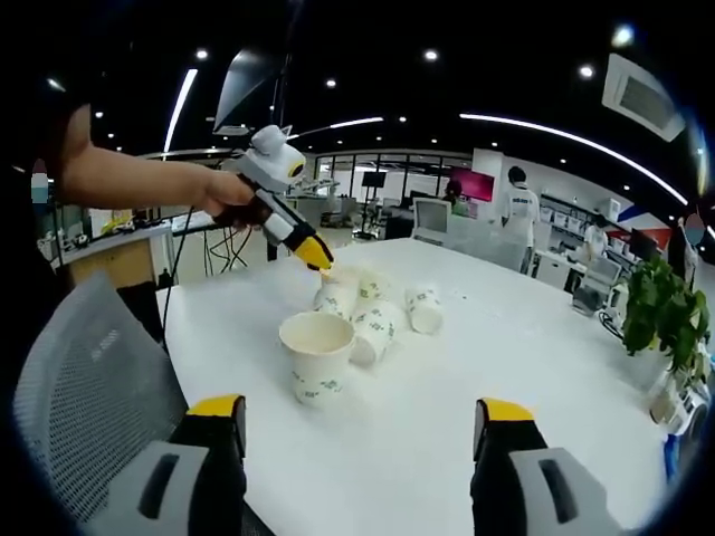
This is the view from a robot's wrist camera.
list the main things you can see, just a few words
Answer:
cups, table, grippers, chairs, plant, people
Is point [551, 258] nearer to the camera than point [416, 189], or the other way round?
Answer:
point [551, 258]
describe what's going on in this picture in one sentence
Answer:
someone's hand is holding a gripper device with yellow tips over a white table in an office, with another gripper's jaws in the foreground.
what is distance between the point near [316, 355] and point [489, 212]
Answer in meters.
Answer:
5.00 meters
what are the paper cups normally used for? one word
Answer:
drinking
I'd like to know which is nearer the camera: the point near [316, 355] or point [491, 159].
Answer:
the point near [316, 355]
